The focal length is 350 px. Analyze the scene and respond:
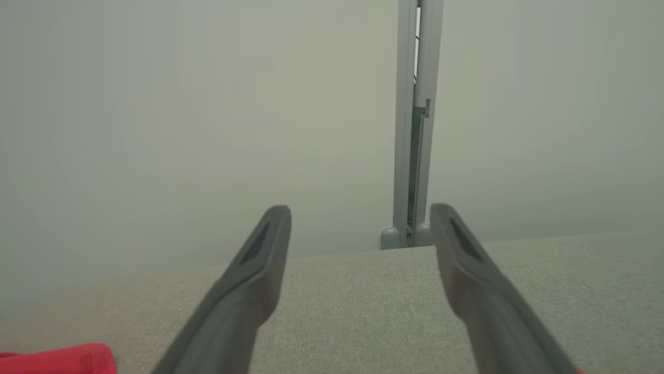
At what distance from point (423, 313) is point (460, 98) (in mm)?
442

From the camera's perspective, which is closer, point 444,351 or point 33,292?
point 444,351

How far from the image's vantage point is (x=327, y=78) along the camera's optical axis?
0.60 m

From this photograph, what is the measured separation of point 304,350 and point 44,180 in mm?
651

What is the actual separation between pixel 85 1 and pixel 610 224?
108.7cm

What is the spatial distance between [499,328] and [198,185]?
0.68 m

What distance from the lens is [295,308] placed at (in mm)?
342

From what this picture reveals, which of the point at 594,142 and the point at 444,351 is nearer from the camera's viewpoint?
the point at 444,351

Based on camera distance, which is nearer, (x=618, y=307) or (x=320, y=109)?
(x=618, y=307)

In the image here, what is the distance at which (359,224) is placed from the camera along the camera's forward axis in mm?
722

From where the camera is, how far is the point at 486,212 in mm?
720

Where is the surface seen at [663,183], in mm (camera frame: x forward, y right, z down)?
(683, 729, -8)

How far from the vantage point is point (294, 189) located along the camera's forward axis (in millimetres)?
686

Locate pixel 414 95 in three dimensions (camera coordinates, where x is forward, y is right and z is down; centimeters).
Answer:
(62.8, 15.1, -16.6)

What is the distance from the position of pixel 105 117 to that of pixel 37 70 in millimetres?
121

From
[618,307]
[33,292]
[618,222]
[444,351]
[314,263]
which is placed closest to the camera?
[444,351]

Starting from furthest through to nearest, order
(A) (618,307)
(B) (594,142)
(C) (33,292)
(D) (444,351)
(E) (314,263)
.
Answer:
(C) (33,292), (B) (594,142), (E) (314,263), (A) (618,307), (D) (444,351)

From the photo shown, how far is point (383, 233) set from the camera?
28.76 inches

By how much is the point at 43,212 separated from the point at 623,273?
3.076ft

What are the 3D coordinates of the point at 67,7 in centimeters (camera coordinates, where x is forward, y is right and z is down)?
(56.0, -40.5, -27.5)

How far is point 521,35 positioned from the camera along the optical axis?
57.5 centimetres

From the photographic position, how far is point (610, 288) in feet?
1.06

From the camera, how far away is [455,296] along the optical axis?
0.262 ft
